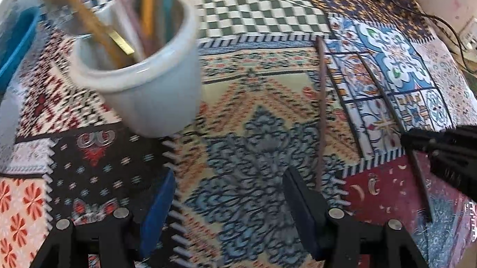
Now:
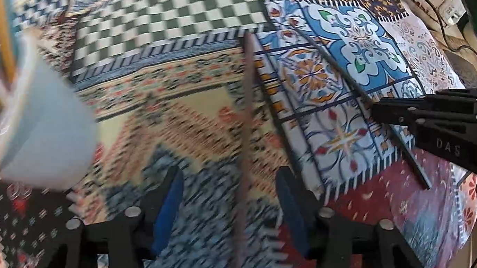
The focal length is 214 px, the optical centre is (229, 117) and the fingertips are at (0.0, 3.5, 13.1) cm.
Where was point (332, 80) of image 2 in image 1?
[377, 80]
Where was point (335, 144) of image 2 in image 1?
[380, 124]
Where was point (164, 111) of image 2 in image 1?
[262, 83]
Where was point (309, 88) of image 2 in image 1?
[362, 83]
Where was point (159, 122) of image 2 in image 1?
[259, 90]
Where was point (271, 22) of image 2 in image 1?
[333, 33]
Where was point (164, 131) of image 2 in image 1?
[263, 97]
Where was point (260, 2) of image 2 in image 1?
[325, 16]
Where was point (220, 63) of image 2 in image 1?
[301, 56]
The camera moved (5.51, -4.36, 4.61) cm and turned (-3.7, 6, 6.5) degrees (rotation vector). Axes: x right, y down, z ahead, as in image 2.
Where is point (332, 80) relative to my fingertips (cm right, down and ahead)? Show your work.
Same point in image 1: (377, 80)
Lens distortion: too large to triangulate
Depth by eye ≈ 17.8 cm
Right of the camera ≈ 9.4 cm
Down from the camera ≈ -3.4 cm
From the fingertips = (right, down, depth) − fingertips = (9.4, -3.4, 17.8) − (0.0, 3.5, 13.1) = (9.4, -6.9, 4.7) cm
Is that point where the fingertips would close? no
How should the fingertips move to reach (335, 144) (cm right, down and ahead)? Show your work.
Same point in image 1: (380, 124)
Lens distortion: too large to triangulate
Depth by eye ≈ 15.6 cm
Right of the camera ≈ 8.6 cm
Down from the camera ≈ 2.2 cm
From the fingertips = (right, down, depth) − fingertips = (8.6, 2.2, 15.6) − (0.0, 3.5, 13.1) = (8.6, -1.3, 2.5) cm
Is that point where the fingertips would close? no
